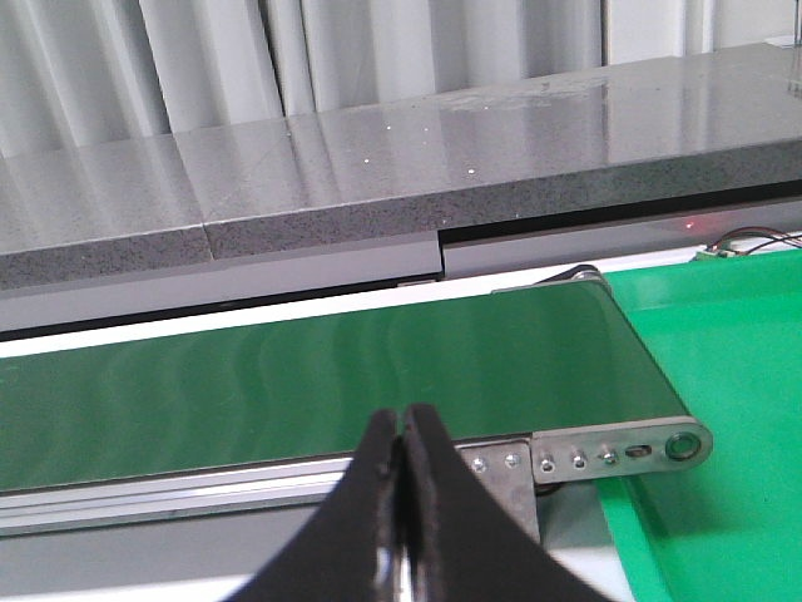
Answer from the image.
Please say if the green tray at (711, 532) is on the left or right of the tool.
Right
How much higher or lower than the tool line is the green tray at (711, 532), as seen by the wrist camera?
15.1 cm down
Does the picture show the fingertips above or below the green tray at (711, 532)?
Above
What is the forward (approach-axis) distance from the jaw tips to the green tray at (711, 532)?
14.9 cm
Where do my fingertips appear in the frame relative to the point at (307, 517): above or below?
Above
